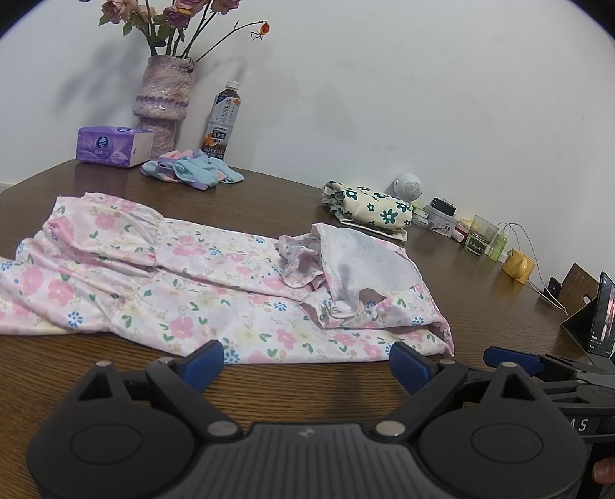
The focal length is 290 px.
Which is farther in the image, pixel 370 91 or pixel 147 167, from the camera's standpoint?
pixel 370 91

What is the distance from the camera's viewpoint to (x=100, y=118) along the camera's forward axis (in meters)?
0.526

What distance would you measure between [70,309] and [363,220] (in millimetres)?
460

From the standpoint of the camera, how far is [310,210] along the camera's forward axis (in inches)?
20.20

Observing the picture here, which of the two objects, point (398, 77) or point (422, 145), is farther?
point (422, 145)

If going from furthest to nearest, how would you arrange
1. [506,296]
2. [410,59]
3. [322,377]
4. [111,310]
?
[410,59] → [506,296] → [322,377] → [111,310]

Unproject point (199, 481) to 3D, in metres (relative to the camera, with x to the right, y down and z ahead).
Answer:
(-0.019, 0.037, 0.039)

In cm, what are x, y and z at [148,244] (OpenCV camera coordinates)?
(-12.4, -2.6, 19.8)

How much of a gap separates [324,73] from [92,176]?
0.590m

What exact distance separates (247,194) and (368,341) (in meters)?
0.371

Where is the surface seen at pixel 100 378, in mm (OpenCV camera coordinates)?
(-67, 33, 70)

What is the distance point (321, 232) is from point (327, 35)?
2.133ft

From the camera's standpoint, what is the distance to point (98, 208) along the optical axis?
0.559ft

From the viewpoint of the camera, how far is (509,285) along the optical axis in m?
0.593

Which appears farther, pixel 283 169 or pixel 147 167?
pixel 283 169

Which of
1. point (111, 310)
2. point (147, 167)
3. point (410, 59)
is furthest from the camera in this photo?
point (410, 59)

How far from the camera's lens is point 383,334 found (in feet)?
0.721

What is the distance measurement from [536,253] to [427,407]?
4.556 feet

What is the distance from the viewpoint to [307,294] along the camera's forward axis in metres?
0.230

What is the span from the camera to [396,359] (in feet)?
0.476

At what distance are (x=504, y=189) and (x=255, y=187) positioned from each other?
2.971 feet

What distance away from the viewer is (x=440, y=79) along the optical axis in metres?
0.632

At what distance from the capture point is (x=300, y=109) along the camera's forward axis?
644 millimetres
